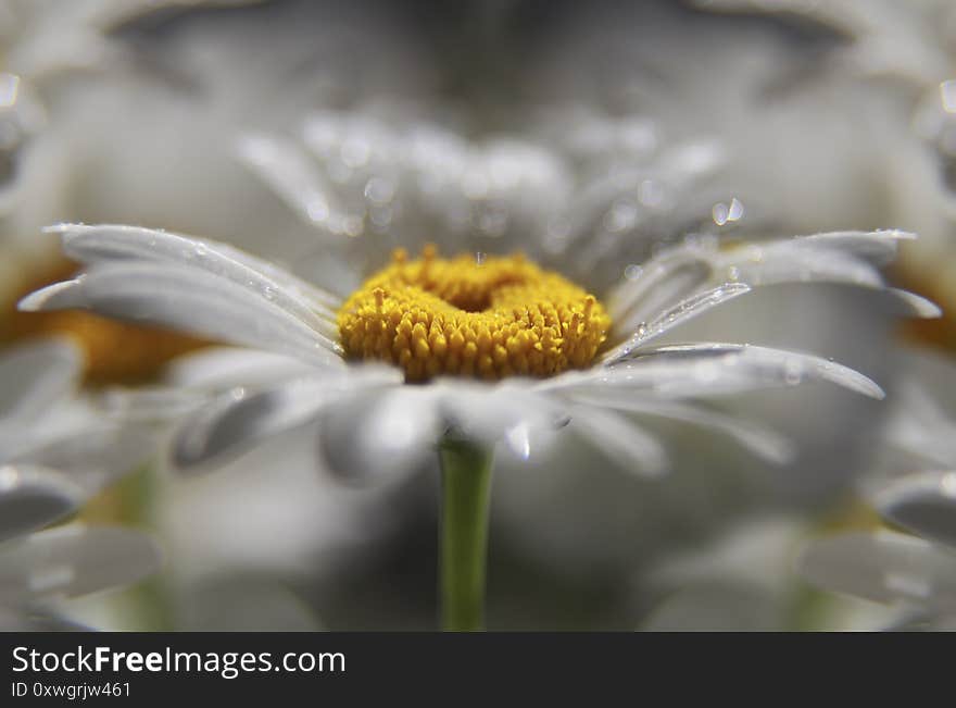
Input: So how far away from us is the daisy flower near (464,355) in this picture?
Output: 11.5 centimetres
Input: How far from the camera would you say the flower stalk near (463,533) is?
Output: 11.1 centimetres
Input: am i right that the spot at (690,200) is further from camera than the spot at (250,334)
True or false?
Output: true
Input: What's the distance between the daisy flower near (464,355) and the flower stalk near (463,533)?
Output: 1.3 centimetres
